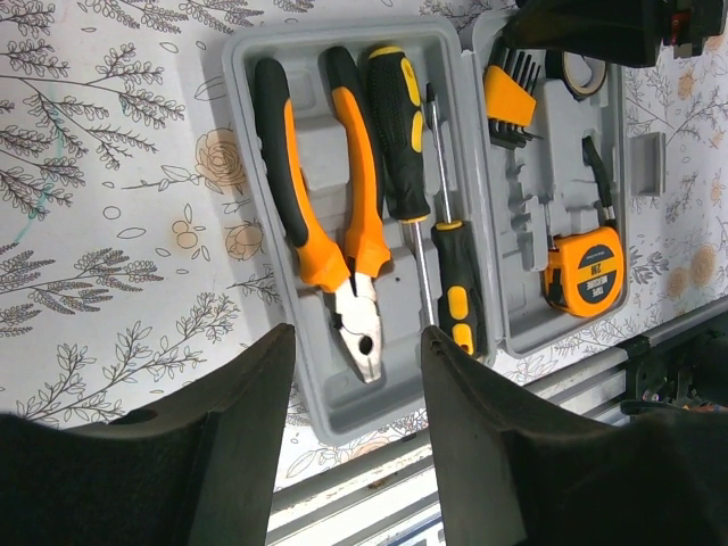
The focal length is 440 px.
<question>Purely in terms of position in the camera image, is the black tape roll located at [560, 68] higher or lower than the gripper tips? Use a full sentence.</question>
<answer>The black tape roll located at [560, 68] is higher in the camera image.</answer>
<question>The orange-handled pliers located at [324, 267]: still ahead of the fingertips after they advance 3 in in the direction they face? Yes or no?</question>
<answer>No.</answer>
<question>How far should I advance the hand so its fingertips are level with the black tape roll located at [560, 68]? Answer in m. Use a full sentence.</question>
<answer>Measured along the approach axis, the fingertips are short of the black tape roll located at [560, 68] by 0.186 m.</answer>
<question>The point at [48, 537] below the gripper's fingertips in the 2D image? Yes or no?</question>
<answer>Yes.</answer>
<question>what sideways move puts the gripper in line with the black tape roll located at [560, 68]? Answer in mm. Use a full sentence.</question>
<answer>The horizontal offset in the image from the tool tip to the black tape roll located at [560, 68] is 122 mm to the right.</answer>
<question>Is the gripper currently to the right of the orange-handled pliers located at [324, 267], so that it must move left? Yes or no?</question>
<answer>Yes.</answer>
